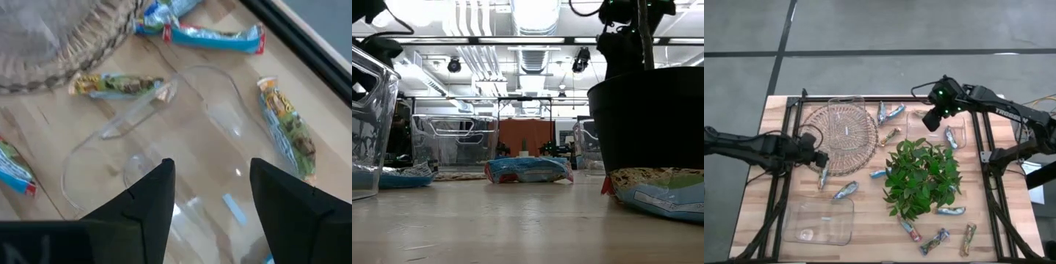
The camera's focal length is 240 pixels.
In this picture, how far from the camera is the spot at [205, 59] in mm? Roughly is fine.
approx. 314 mm
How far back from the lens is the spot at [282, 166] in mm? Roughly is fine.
approx. 279 mm
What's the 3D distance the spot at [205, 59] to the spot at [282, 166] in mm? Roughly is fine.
approx. 167 mm
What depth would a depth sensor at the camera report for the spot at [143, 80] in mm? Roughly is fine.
approx. 299 mm
